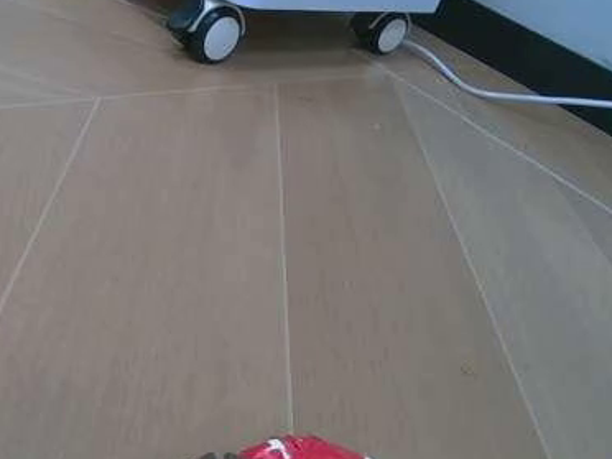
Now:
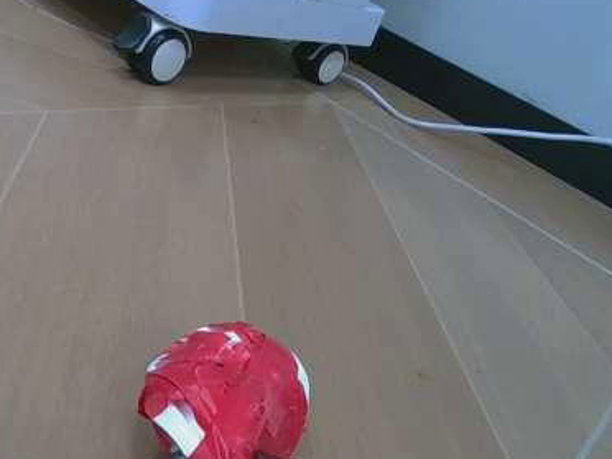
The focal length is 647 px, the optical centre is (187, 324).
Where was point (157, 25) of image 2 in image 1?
[210, 3]
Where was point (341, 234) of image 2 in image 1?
[392, 221]
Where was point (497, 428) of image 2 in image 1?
[542, 428]
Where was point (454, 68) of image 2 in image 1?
[526, 31]
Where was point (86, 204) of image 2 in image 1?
[135, 196]
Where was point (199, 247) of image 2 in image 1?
[246, 239]
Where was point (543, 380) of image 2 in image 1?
[596, 377]
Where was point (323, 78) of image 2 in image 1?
[383, 47]
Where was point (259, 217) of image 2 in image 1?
[308, 205]
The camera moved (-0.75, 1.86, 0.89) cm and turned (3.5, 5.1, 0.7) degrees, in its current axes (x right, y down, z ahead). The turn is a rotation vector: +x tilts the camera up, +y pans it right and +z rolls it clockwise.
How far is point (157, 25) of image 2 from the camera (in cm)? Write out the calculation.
In image 1: (210, 3)
Lens distortion: small
Without the rotation = (210, 3) rotated by (-3.5, -5.1, -0.7) degrees = (149, 51)
Parallax in y = 51 - 25 = 26 px
Pixels from centre = 51 - 324 = -273 px
Depth = (focal length · move down - pixels from centre · move ahead) / parallax = (647 · 1.86 - (-273) · 0.89) / 26 = (1203.42 - (-242.97)) / 26 = 1446.39 / 26 = 55.6 cm
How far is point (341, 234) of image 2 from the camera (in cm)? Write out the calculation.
In image 1: (392, 221)
Lens distortion: small
Without the rotation = (392, 221) rotated by (-3.5, -5.1, -0.7) degrees = (328, 261)
Parallax in y = 261 - 234 = 27 px
Pixels from centre = 261 - 324 = -63 px
Depth = (focal length · move down - pixels from centre · move ahead) / parallax = (647 · 1.86 - (-63) · 0.89) / 27 = (1203.42 - (-56.07)) / 27 = 1259.49 / 27 = 46.6 cm
